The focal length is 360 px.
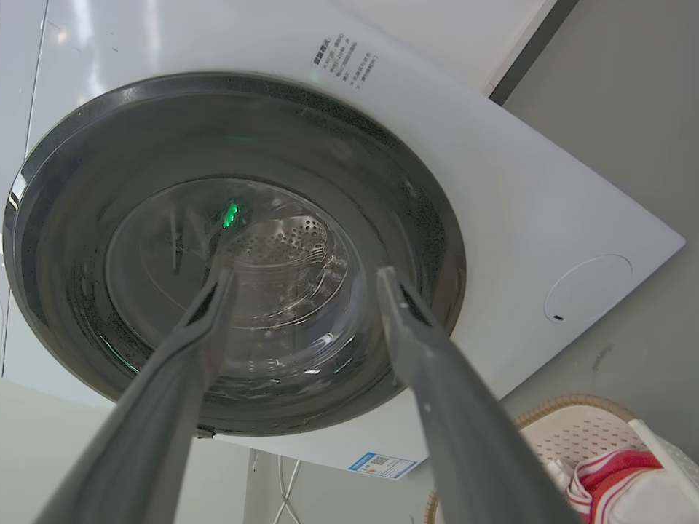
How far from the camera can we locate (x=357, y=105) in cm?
31.5

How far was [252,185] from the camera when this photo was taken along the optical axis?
1.229ft

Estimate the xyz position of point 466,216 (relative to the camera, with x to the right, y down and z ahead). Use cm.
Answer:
(12.1, -4.8, 39.6)

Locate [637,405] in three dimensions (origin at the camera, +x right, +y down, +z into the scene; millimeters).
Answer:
(354, 177, 480)

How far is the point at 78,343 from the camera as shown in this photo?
398 mm

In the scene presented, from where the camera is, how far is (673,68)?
0.591m

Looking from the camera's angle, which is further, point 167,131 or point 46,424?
point 46,424

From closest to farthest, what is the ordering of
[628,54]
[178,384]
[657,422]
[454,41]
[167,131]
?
1. [178,384]
2. [167,131]
3. [657,422]
4. [628,54]
5. [454,41]

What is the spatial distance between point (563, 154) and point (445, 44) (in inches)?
26.02

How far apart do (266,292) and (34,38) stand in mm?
351

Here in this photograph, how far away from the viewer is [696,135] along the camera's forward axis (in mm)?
530

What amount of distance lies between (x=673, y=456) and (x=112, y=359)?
1.919ft

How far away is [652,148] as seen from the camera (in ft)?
1.899

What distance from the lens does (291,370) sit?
1.697 feet

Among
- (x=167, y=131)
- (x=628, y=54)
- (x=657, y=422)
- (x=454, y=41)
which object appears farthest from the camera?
(x=454, y=41)

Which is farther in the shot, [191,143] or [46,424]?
[46,424]

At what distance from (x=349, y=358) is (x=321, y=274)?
121mm

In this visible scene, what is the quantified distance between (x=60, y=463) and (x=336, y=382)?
0.982 meters

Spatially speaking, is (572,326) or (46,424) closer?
(572,326)

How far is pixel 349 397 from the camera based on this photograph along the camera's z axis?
0.511m

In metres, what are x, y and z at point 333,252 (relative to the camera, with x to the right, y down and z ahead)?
(-0.021, -0.013, 0.442)

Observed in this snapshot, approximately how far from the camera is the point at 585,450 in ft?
1.498

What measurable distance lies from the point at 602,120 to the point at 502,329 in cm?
44.8
